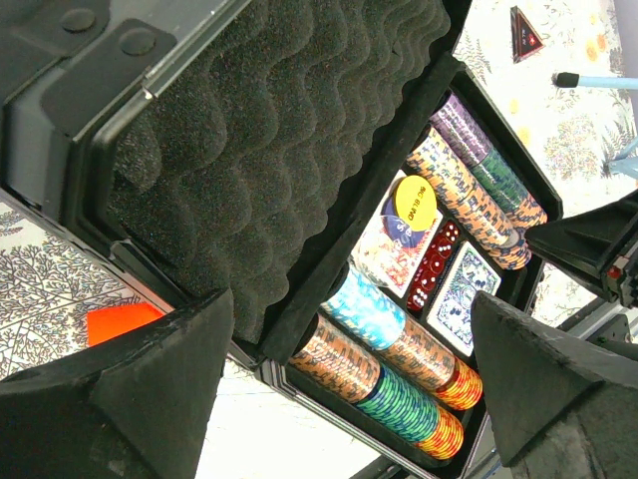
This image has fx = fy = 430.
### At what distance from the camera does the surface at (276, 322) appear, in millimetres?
261 mm or so.

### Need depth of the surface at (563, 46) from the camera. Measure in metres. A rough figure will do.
Approximately 0.57 m.

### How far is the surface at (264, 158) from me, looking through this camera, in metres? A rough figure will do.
Maybe 0.20 m.

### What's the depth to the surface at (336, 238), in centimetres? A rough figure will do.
It's about 29 cm away.

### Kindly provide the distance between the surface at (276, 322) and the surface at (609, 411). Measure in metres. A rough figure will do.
Around 0.21 m, point to point.

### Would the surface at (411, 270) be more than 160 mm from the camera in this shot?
Yep

